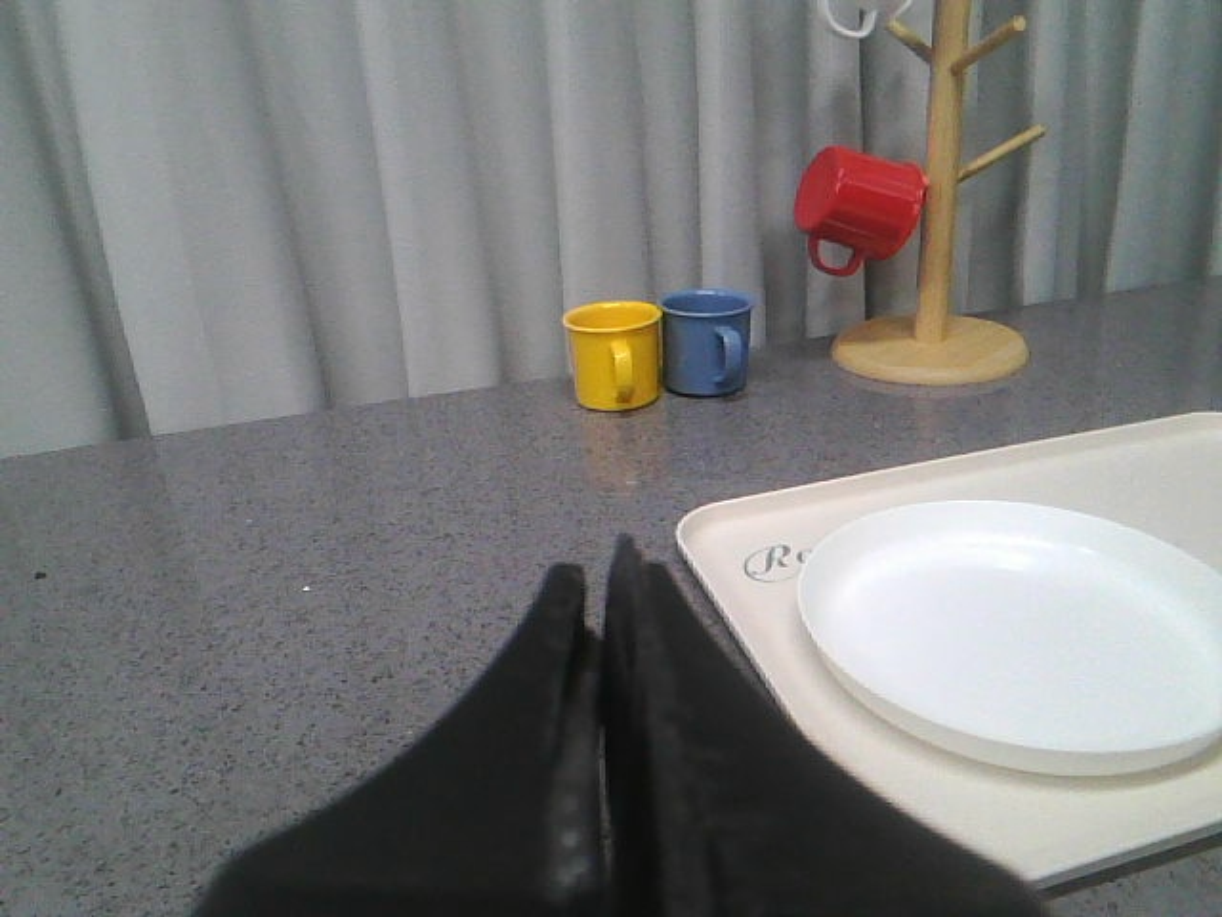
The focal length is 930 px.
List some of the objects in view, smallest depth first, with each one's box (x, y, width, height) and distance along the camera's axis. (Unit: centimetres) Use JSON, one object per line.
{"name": "white plate", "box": [798, 501, 424, 275], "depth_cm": 41.7}
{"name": "beige tray", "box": [678, 413, 544, 473], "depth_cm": 55.0}
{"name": "red mug", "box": [794, 145, 134, 132], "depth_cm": 68.7}
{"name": "yellow mug", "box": [563, 300, 100, 111], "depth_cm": 69.5}
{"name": "gray curtain", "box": [0, 0, 1222, 455], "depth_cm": 69.9}
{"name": "blue mug", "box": [661, 288, 93, 107], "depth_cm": 70.9}
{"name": "wooden mug tree", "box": [832, 0, 212, 386], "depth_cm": 76.7}

